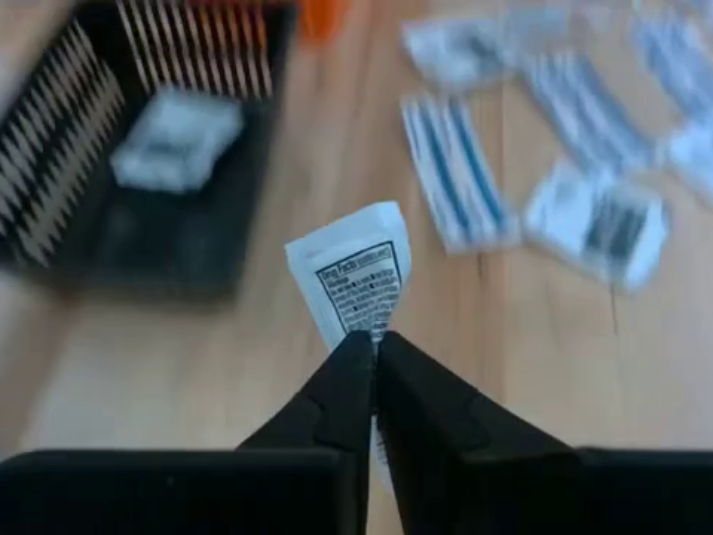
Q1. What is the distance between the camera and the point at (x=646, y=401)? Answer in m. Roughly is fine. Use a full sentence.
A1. Seen from the camera, the point at (x=646, y=401) lies at a depth of 0.18 m.

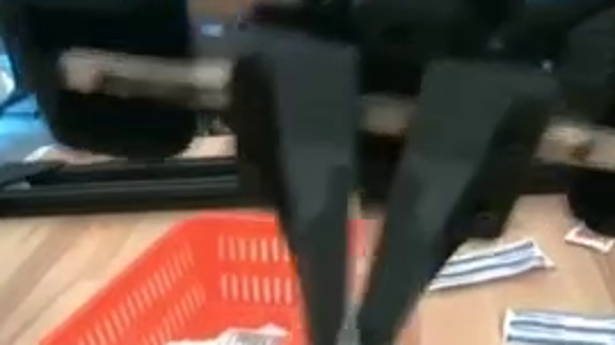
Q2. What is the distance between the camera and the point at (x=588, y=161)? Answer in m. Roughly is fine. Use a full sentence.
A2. Seen from the camera, the point at (x=588, y=161) lies at a depth of 0.18 m.

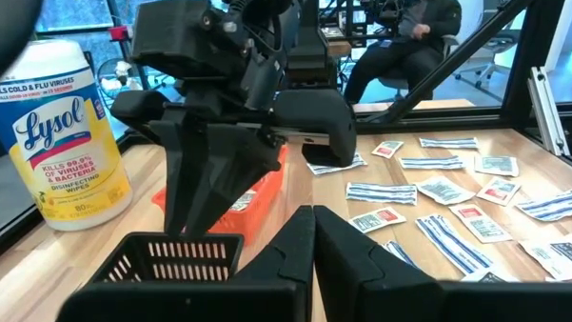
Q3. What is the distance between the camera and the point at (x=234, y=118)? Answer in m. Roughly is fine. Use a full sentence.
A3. Seen from the camera, the point at (x=234, y=118) lies at a depth of 0.20 m.

